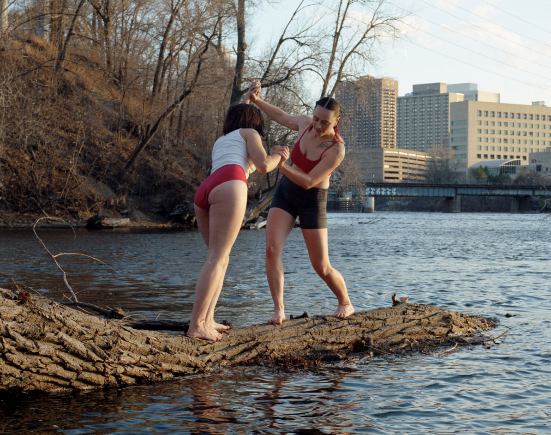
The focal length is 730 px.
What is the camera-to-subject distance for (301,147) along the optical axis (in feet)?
22.8

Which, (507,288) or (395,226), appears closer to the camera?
(507,288)

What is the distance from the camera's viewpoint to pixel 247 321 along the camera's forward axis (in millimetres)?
9934

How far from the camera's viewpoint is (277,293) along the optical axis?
7.19m

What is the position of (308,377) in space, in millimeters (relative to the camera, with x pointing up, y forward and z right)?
(-1483, 6735, 307)

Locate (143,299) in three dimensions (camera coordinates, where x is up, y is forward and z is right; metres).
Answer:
(-1.33, 12.07, -2.16)

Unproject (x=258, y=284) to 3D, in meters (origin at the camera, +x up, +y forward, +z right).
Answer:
(-1.37, 15.01, -0.35)

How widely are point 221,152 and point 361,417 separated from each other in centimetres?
251

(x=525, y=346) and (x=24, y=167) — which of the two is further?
(x=24, y=167)

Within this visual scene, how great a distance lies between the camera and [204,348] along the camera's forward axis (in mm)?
6499

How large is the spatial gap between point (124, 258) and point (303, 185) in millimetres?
13965

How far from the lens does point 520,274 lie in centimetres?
1813

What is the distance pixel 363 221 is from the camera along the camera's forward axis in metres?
65.2

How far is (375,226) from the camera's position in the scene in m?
53.5

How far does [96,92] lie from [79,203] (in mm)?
8976

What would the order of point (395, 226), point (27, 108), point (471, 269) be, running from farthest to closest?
point (395, 226) > point (27, 108) > point (471, 269)

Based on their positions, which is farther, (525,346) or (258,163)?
(525,346)

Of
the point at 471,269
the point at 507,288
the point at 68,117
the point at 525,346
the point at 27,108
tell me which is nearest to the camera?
the point at 525,346

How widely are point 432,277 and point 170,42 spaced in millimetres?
29952

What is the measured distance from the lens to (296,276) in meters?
16.1

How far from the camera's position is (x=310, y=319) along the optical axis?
743cm

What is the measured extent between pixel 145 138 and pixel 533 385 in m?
36.0

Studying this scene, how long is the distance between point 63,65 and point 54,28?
146 inches
